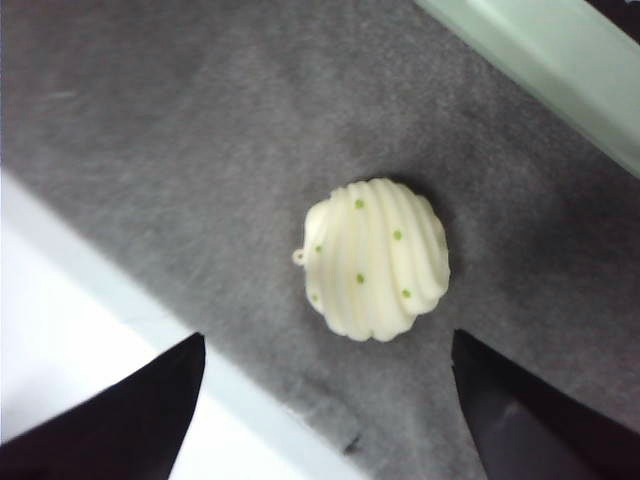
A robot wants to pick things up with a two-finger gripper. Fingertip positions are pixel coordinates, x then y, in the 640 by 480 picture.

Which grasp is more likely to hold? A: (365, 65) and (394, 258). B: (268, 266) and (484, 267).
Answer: B

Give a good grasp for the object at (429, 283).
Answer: [[275, 244], [474, 268]]

